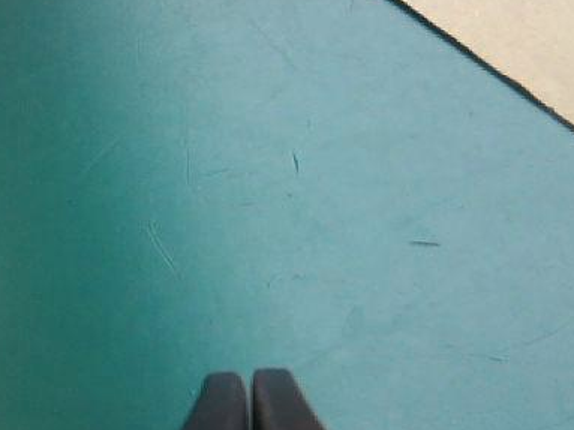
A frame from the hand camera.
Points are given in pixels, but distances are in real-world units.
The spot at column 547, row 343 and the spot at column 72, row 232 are 15.3 centimetres apart.
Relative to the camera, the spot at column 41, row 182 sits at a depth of 24.6 centimetres.
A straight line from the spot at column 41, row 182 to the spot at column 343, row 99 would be 10.8 centimetres long.
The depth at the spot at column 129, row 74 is 26.4 centimetres.
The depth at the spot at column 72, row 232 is 24.0 centimetres.
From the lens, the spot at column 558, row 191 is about 24.9 centimetres away.
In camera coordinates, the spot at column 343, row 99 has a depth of 26.1 centimetres.
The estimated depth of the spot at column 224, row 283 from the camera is 23.4 centimetres.
